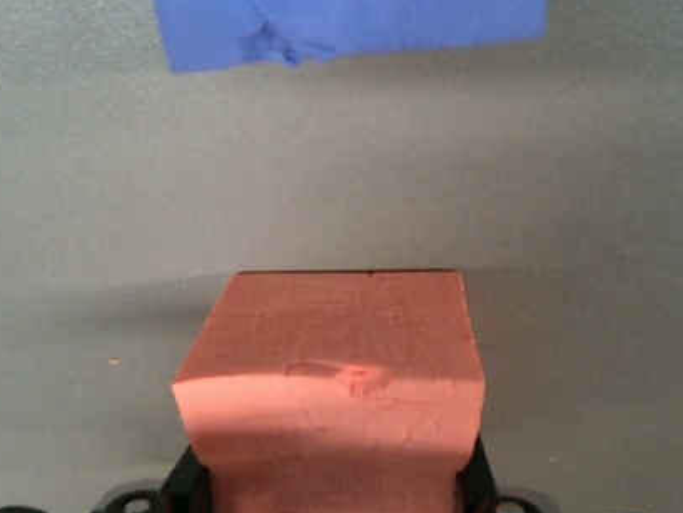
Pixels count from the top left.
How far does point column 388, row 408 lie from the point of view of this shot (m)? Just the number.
0.126
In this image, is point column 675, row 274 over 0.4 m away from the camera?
No.
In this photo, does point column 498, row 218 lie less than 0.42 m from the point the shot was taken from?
Yes.
